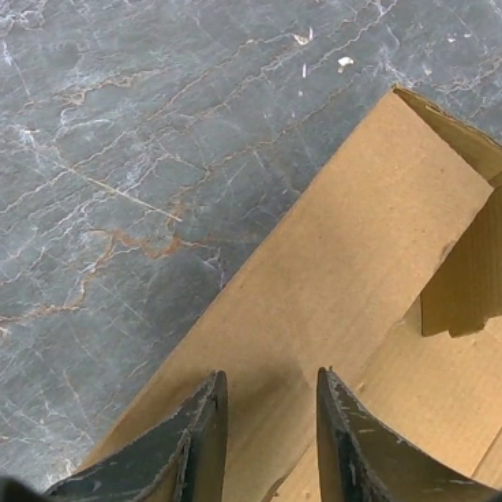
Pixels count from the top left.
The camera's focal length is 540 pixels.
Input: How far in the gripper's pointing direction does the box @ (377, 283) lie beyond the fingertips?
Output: Roughly 3.5 centimetres.
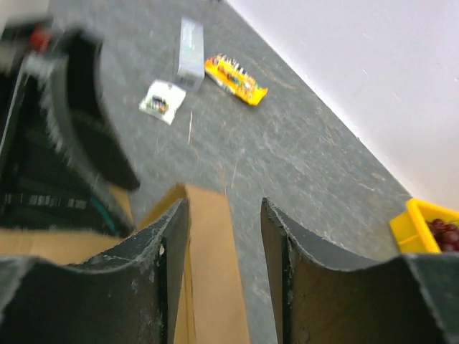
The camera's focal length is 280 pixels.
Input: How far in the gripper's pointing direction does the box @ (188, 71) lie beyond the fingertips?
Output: Roughly 32.4 centimetres.
